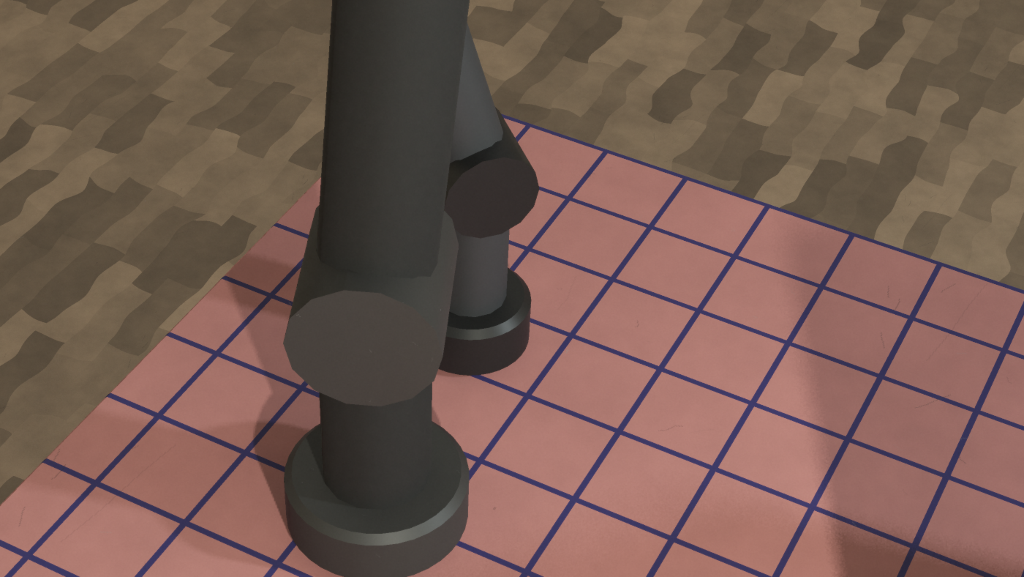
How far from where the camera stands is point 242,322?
1053mm

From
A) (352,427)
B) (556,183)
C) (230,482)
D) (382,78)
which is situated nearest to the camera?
(382,78)

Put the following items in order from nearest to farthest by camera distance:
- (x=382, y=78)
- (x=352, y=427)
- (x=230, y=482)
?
(x=382, y=78), (x=352, y=427), (x=230, y=482)

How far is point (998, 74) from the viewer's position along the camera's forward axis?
2.507m

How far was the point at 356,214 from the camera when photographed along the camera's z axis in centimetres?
78.3

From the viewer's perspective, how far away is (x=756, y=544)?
3.097 ft

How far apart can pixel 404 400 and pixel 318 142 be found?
4.947ft

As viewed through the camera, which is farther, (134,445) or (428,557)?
(134,445)

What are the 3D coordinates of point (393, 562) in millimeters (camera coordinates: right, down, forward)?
(-58, 134, 904)

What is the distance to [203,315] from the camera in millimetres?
1056

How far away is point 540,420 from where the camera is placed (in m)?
1.004

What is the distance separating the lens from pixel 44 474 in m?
0.962

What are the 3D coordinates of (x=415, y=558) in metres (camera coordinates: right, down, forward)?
(-0.047, 0.133, 0.908)

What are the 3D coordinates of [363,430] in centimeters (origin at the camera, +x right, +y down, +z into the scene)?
(-7.0, 6.7, 86.9)

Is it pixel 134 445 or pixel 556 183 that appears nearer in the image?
pixel 134 445

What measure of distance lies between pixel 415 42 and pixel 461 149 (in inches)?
8.32

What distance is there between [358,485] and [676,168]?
1.479 meters

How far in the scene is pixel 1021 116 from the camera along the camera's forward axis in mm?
2436

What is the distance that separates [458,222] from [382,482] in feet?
0.475

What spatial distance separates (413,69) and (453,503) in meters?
0.265

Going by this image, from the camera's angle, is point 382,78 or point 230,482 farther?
point 230,482

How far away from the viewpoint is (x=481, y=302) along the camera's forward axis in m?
1.007

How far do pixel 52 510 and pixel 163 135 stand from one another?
1440mm
